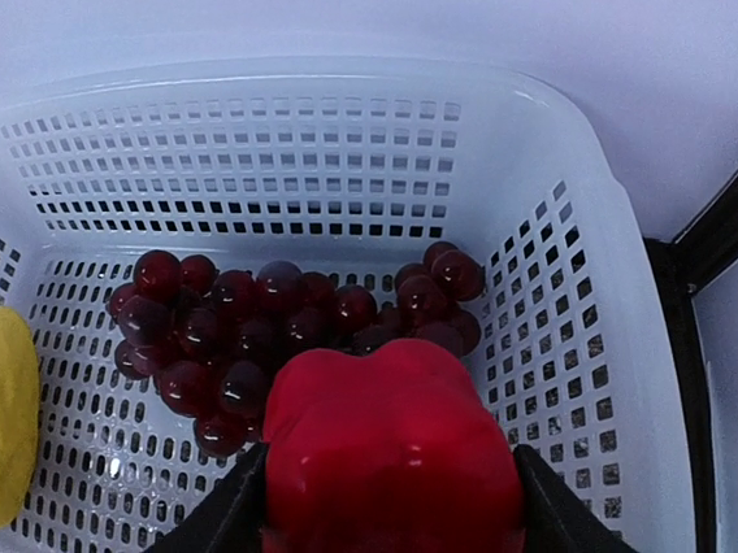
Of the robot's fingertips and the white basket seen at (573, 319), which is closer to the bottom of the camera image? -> the robot's fingertips
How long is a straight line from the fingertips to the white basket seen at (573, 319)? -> 8.5 centimeters
